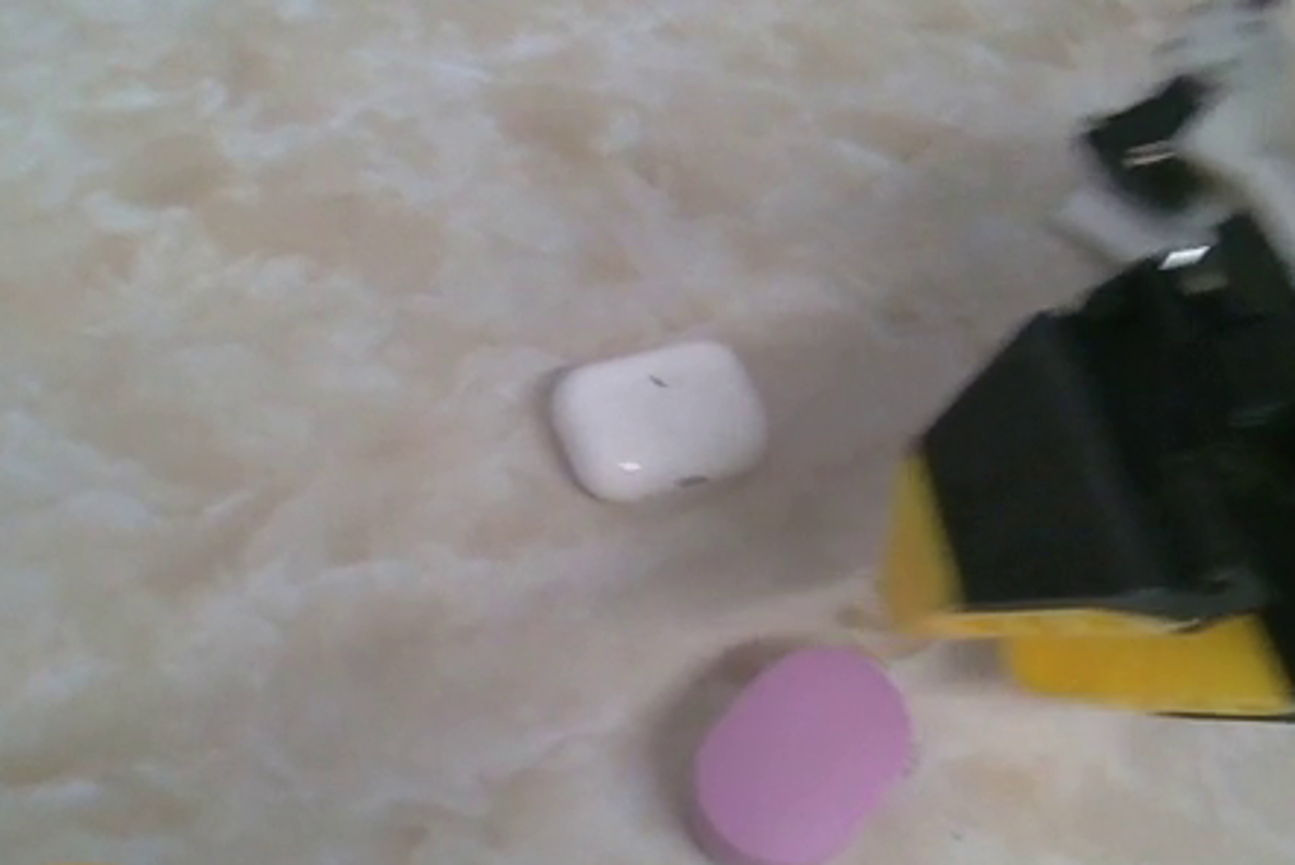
<question>Can the hand, opened 2 cm, get around the pink case at (804, 752)?
[a] Yes
[b] No</question>
<answer>b</answer>
<question>which is nearer, the pink case at (804, 752) or the white case at (657, 423)
[a] the white case
[b] the pink case</question>
<answer>b</answer>
<question>How long is the pink case at (804, 752), measured along its longest visible side?
[a] 1.6 cm
[b] 3.2 cm
[c] 6.3 cm</question>
<answer>c</answer>
<question>How far do you reckon the pink case at (804, 752) is from the white case at (657, 423)?
[a] 1.1 cm
[b] 10.1 cm
[c] 4.9 cm
[d] 2.3 cm</question>
<answer>b</answer>
